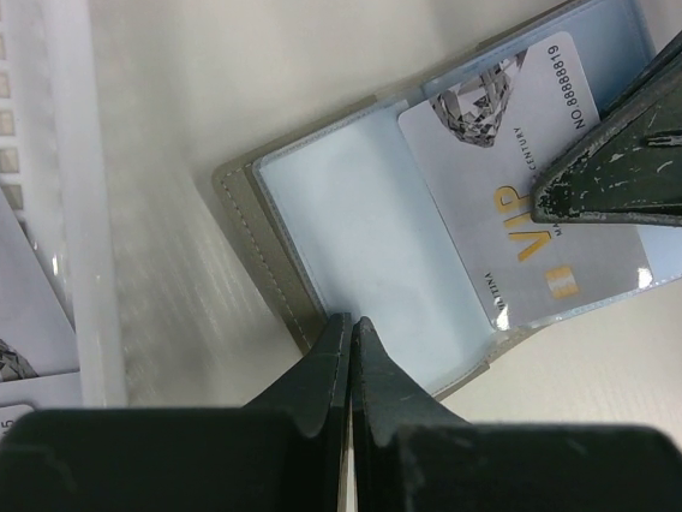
If we cropped this photo down to only its right half, would the silvery VIP-printed credit card at (484, 178) still be in it?
=> yes
From the camera's view, which side of the gripper, left or right, is opposite the side the silvery VIP-printed credit card at (484, 178) is on?
=> left
